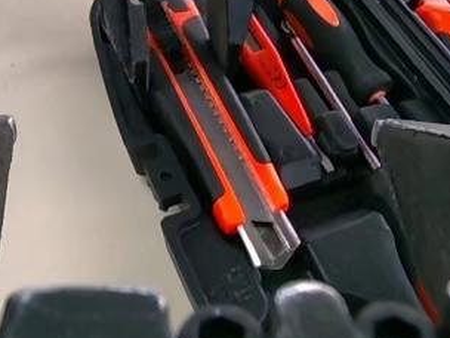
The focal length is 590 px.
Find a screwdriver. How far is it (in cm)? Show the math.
Pixel: (196, 100)
Edge pixels: (179, 141), (243, 110)
Span in the image = sqrt((243 - 179)^2 + (141 - 110)^2) = 71 px
Physical span ≈ 3.0 cm
Distance = focal length * physical span / span in the image = 590 * 3.0 / 71 = 24.9 cm
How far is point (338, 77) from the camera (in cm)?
27.8
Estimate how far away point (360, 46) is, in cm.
28.4
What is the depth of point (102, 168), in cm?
28.5
